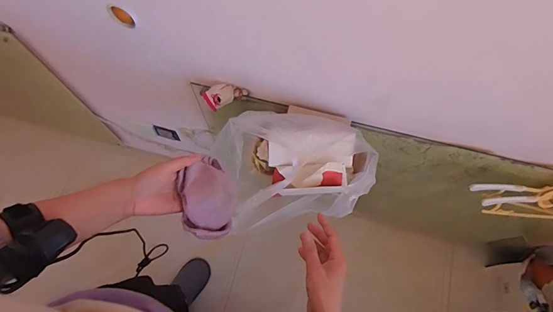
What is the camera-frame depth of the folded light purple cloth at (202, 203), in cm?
56.9
